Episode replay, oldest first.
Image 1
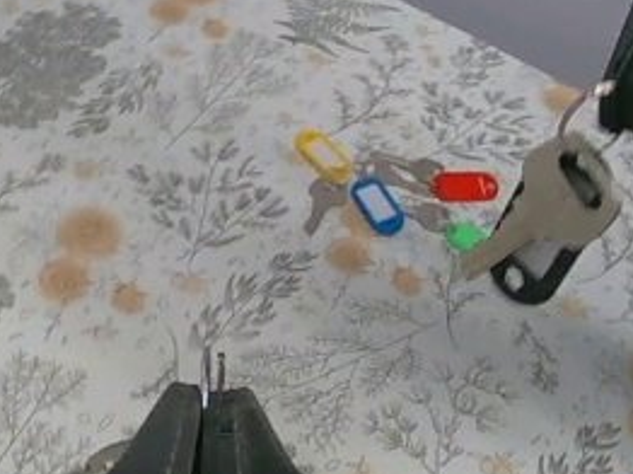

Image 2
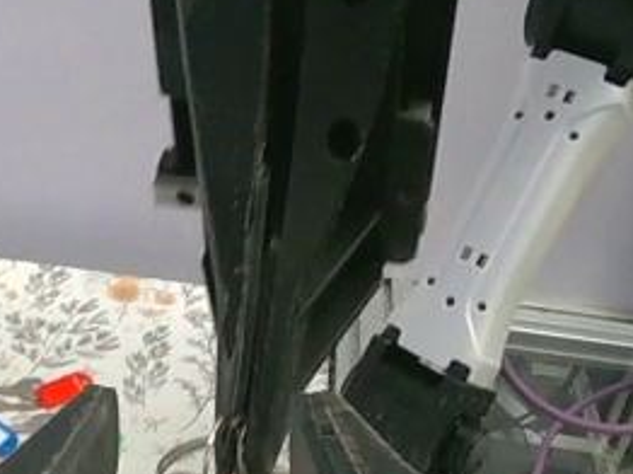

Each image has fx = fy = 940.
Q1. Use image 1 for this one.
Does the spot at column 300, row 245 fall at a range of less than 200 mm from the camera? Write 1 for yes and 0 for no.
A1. 0

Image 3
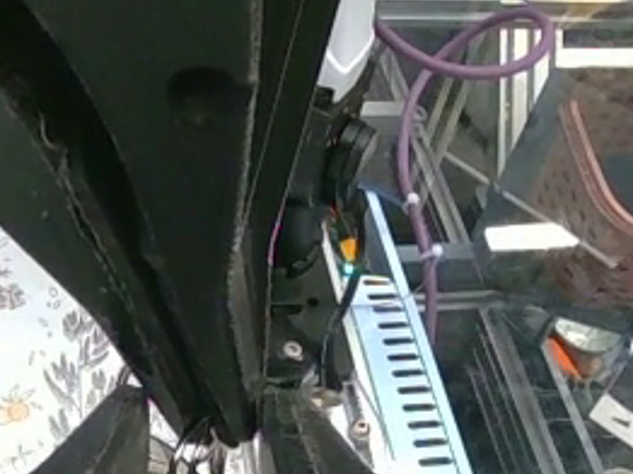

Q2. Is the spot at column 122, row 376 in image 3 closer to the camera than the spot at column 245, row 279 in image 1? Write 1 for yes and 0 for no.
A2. 1

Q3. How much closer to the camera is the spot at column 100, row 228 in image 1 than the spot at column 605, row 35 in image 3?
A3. 230 mm

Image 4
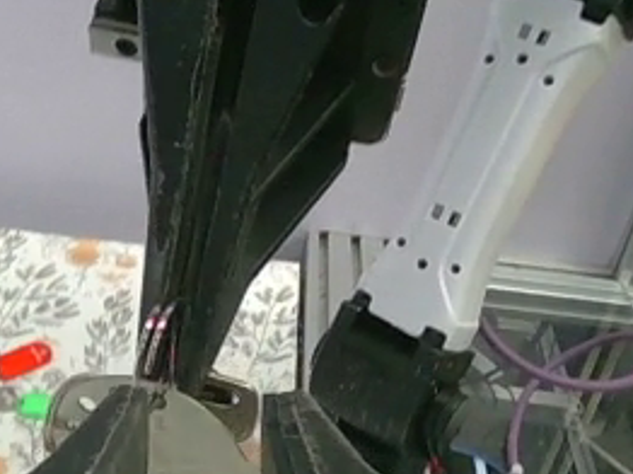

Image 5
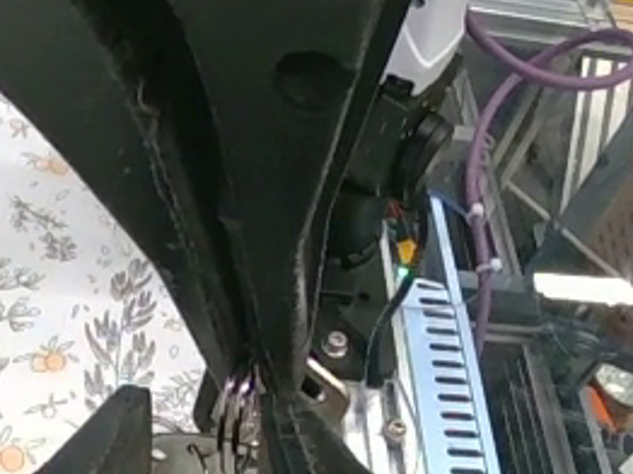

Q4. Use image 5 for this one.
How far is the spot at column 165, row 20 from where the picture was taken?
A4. 94 mm

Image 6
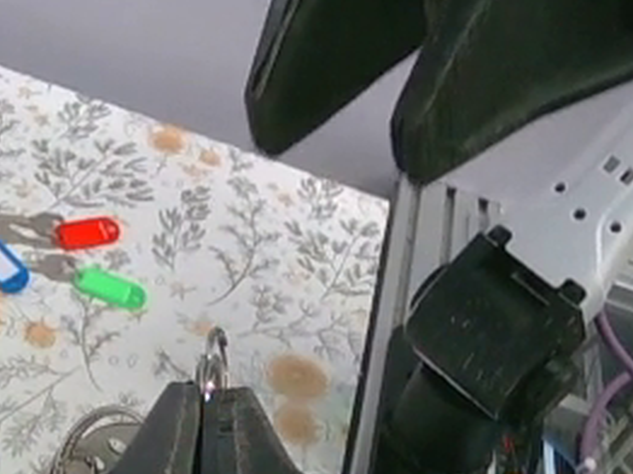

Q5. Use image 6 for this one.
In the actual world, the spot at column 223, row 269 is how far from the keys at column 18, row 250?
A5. 142 mm

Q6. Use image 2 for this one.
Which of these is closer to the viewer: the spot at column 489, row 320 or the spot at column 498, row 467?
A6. the spot at column 489, row 320

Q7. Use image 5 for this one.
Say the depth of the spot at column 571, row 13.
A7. 801 mm

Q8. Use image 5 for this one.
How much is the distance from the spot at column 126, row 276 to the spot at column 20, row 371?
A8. 83 mm

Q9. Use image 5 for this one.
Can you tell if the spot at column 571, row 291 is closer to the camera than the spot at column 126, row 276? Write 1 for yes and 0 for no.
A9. 0

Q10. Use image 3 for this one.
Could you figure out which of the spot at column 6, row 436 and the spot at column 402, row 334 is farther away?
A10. the spot at column 402, row 334

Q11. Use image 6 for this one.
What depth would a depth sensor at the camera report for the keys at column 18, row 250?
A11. 610 mm

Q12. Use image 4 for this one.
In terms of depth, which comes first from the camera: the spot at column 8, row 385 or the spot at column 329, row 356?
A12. the spot at column 329, row 356

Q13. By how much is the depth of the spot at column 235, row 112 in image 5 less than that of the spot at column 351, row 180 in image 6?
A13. 748 mm

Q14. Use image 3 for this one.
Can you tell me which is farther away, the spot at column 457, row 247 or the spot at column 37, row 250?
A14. the spot at column 457, row 247

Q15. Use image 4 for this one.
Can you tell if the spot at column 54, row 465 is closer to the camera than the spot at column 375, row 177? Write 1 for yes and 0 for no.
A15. 1

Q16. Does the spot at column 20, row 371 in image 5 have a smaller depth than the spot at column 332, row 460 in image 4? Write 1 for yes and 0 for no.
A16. 0

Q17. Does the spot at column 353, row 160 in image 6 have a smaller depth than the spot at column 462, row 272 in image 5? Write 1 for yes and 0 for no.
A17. 0

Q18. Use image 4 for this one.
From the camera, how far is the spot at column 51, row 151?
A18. 838 mm

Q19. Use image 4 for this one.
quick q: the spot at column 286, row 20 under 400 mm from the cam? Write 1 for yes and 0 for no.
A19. 1

